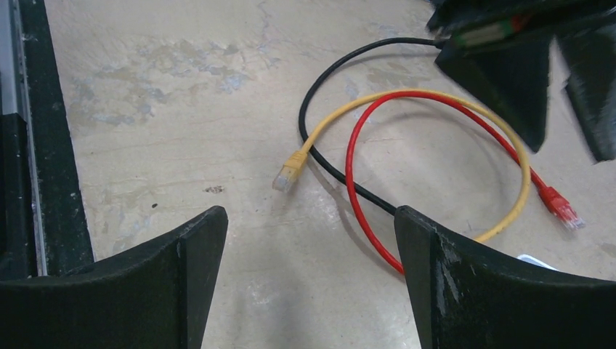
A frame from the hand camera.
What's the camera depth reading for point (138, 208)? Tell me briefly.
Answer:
It's roughly 9.3 inches from the lens.
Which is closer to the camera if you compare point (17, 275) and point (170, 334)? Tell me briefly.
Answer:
Point (170, 334) is closer to the camera.
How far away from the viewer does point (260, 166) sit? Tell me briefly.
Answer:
10.6 inches.
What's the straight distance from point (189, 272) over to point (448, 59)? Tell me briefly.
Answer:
It's about 5.9 inches.
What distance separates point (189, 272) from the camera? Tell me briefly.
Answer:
About 4.1 inches.
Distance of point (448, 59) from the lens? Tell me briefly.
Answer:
Somewhere near 6.1 inches.
